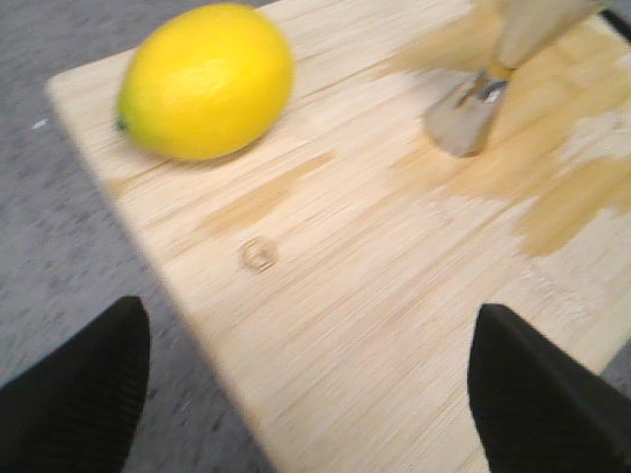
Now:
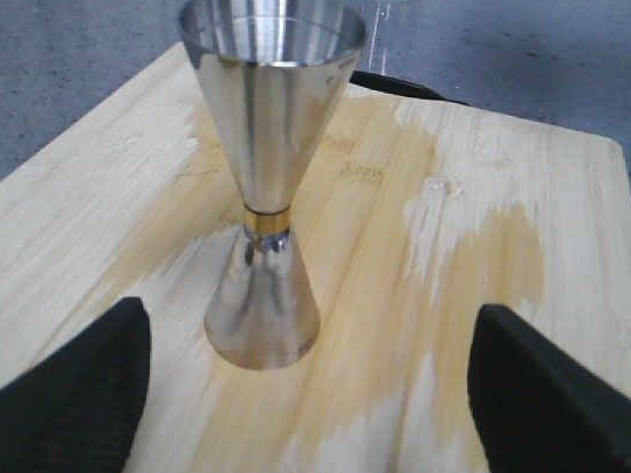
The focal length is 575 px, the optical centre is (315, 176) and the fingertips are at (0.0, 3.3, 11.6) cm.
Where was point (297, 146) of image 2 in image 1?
[541, 41]
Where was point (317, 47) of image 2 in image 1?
out of view
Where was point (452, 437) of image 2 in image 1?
[522, 234]
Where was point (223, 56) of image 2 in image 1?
out of view
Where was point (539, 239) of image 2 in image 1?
out of view
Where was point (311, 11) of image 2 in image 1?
out of view
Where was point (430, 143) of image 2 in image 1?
[630, 90]
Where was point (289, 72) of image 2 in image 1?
out of view
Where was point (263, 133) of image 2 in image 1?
[532, 23]
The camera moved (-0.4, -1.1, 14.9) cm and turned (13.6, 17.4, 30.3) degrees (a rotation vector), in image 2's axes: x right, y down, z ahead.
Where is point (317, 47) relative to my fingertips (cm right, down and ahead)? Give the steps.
In image 1: out of view, so can't triangulate
Depth by eye ≈ 15.5 cm
Right of the camera = (x - centre x) × depth / focal length = (317 - 315) × 15.5 / 575 = 0.1 cm
Down from the camera = (y - centre y) × depth / focal length = (47 - 176) × 15.5 / 575 = -3.5 cm
From the fingertips = (right, down, depth) - fingertips = (0.1, -3.5, 15.5) - (0.0, 3.3, 11.6) = (0.1, -6.8, 3.9) cm
If I closed now, would that point be between the fingertips? no
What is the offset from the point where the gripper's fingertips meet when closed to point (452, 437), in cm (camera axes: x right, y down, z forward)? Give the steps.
In image 1: (522, 234)
Lens distortion: small
Corrected for the turn = (522, 234) rotated by (-13.6, -17.4, -30.3) degrees = (385, 297)
Disparity in y = 297 - 437 = -140 px
Pixels from centre = 297 - 176 = 121 px
Depth = (focal length × move down - pixels from centre × move ahead) / disparity = (575 × (-1.1) - 121 × 14.9) / (-140) = (-632.5 - 1802.9) / (-140) = -2435.4 / (-140) = 17.4 cm
Right of the camera = (x - centre x) × depth / focal length = (452 - 315) × 17.4 / 575 = 4.1 cm
Down from the camera = (y - centre y) × depth / focal length = (437 - 176) × 17.4 / 575 = 7.9 cm
From the fingertips = (right, down, depth) - fingertips = (4.1, 7.9, 17.4) - (0.0, 3.3, 11.6) = (4.1, 4.6, 5.8) cm
If I closed now, would that point be between the fingertips? no
